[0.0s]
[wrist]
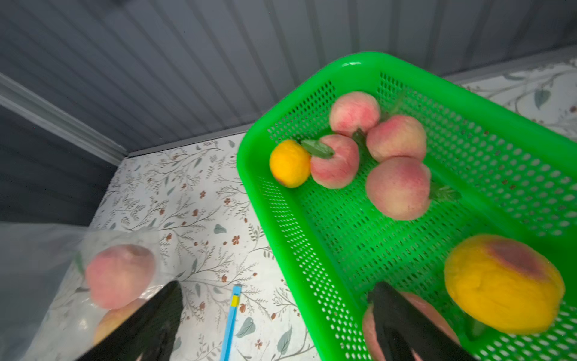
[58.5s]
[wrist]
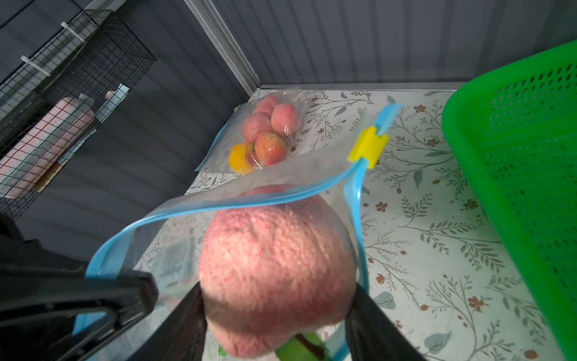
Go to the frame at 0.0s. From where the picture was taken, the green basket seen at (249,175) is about 29.0 centimeters away.
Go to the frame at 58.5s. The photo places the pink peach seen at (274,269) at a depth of 7.6 centimeters.
